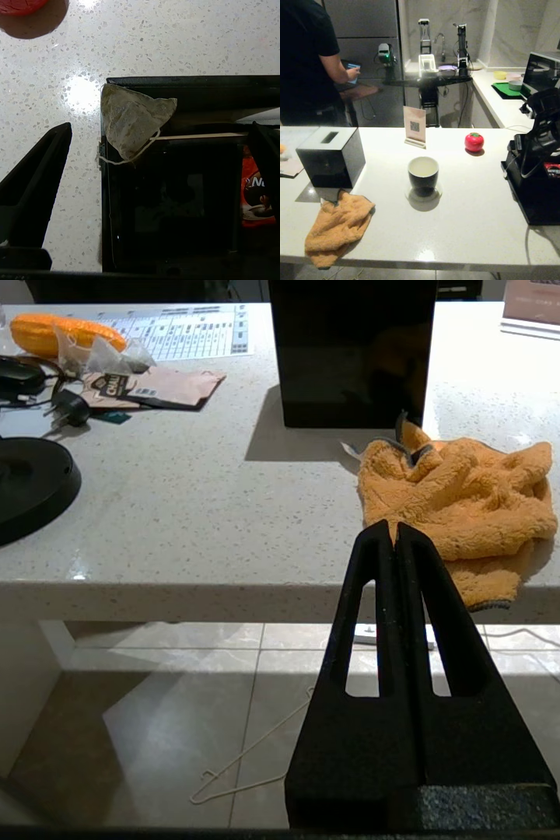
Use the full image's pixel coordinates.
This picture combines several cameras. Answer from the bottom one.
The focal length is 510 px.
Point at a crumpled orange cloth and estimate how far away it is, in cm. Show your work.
Pixel: (464, 506)
Edge pixels: (361, 502), (554, 534)
Size in the image = sqrt((554 - 361)^2 + (534 - 502)^2) = 196 px
True size: about 13.8 cm
Distance from the camera = focal length * true size / size in the image = 510 * 13.8 / 196 = 35.9 cm
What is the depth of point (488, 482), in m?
0.38
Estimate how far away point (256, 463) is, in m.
0.44
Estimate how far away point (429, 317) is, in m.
0.42
